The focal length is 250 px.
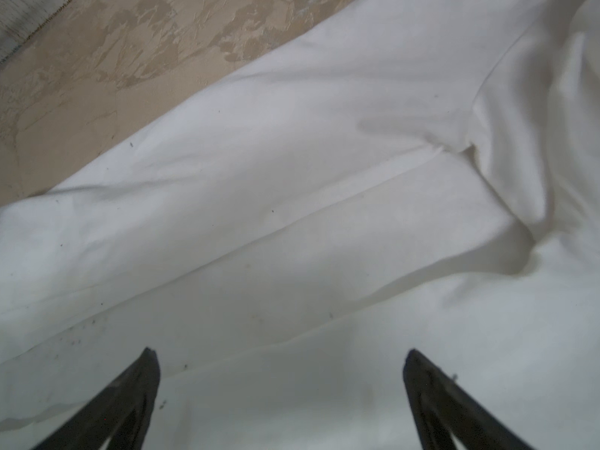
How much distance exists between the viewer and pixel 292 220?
16.0cm

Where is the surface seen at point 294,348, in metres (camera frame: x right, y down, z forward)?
(-0.004, 0.067, 0.149)

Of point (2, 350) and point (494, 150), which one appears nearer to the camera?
point (494, 150)

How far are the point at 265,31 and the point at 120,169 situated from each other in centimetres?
15.9

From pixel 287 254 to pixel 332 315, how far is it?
1.67 inches

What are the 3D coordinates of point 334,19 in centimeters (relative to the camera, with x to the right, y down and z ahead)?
(2.3, -12.9, 16.7)

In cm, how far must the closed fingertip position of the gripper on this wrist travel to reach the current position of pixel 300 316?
5.6

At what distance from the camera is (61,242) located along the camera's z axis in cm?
20.3

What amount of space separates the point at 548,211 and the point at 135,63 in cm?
32.3

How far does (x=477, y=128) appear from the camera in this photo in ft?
0.462

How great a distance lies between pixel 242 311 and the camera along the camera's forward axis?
159 millimetres

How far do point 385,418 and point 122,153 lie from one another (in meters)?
0.253

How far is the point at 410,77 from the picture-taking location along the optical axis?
0.503 ft

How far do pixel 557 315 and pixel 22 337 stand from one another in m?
0.371

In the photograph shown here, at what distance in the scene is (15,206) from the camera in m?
0.202

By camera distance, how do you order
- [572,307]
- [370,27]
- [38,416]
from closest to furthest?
[572,307]
[370,27]
[38,416]

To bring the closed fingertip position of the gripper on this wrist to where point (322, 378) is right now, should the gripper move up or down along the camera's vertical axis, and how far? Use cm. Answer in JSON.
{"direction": "down", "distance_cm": 3.1}

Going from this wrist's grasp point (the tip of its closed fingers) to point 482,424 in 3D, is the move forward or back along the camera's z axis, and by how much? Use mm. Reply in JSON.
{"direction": "back", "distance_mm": 30}

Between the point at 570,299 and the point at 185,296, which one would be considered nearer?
the point at 570,299

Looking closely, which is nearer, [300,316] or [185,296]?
[300,316]

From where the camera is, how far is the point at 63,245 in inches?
7.96

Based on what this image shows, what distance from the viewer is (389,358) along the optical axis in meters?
0.137

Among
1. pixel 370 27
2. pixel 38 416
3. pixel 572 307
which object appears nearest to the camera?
pixel 572 307

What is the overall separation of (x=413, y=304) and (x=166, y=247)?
0.165 meters

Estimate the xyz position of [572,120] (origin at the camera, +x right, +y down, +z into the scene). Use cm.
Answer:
(12.7, -4.6, 12.7)

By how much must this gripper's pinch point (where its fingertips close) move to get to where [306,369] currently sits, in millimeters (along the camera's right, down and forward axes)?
(11, 28, 50)

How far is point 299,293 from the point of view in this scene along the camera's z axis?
152 mm
